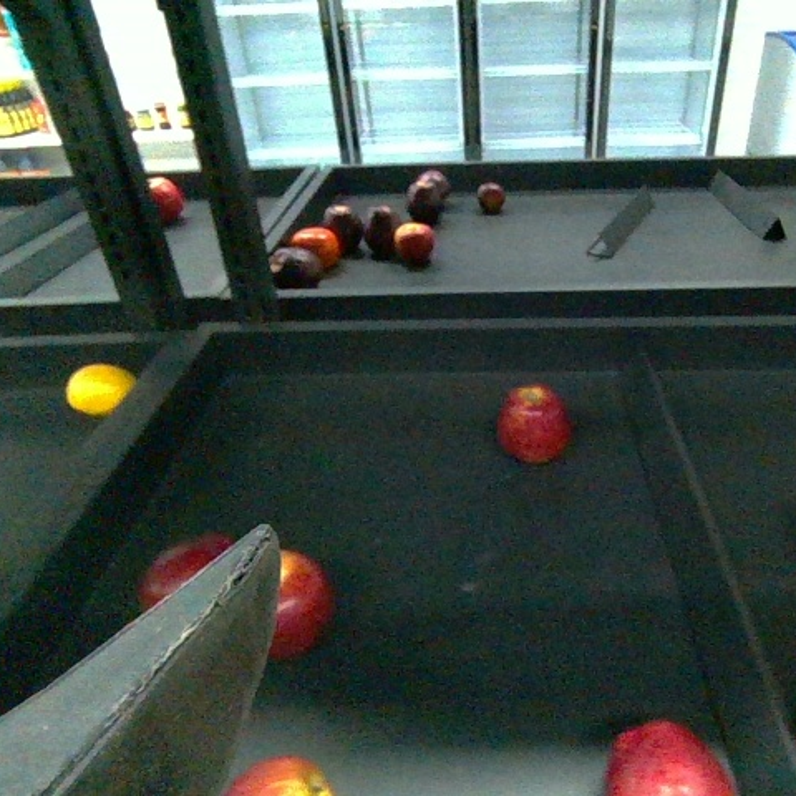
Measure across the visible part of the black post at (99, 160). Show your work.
Physical span ≈ 7.6 cm
Opposite edges: (73, 171), (134, 147)
Apparent span = √((134 − 73)² + (171 − 147)²) = 66 px
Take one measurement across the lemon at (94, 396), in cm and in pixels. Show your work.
Physical span ≈ 6.7 cm
Opposite edges: (86, 413), (109, 365)
Apparent span = √((109 − 86)² + (413 − 365)²) = 53 px
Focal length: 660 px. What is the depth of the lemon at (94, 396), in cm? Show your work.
Depth = focal length × physical span ÷ apparent span = 660 × 6.7 ÷ 53 = 83.4 cm
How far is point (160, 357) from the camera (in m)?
0.831
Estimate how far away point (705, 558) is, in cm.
54.1
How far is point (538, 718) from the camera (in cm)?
49.3
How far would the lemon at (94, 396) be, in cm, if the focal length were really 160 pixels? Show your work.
Depth = focal length × physical span ÷ apparent span = 160 × 6.7 ÷ 53 = 20.2 cm
